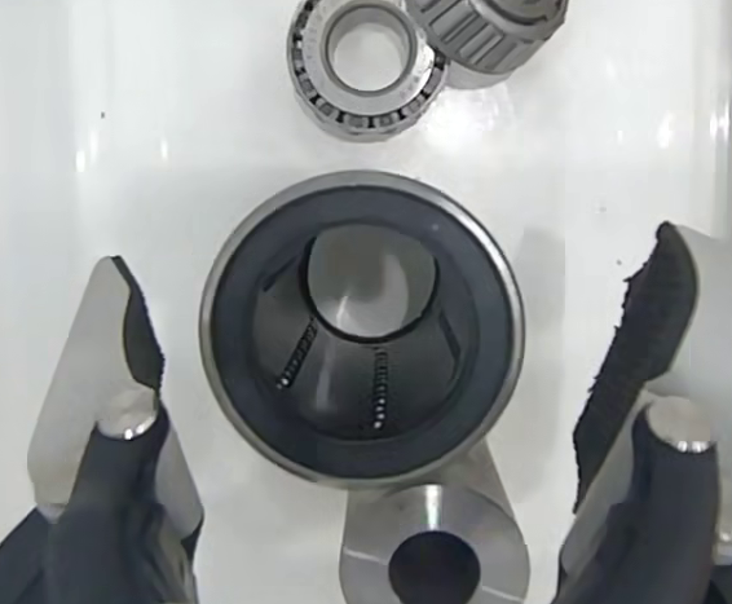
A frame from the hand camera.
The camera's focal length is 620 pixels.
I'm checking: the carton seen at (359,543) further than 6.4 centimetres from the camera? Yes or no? I don't see the carton anywhere in the frame.
whether the spot at (723,122) is farther from the viewer than the spot at (722,388)
Yes or no? yes
Give the pixel coordinates of a silver cylinder. (361,559)
Depth estimate for the spot at (555,179), please. (Unit: centimeters) Roughly is fine. Maybe 16 centimetres.
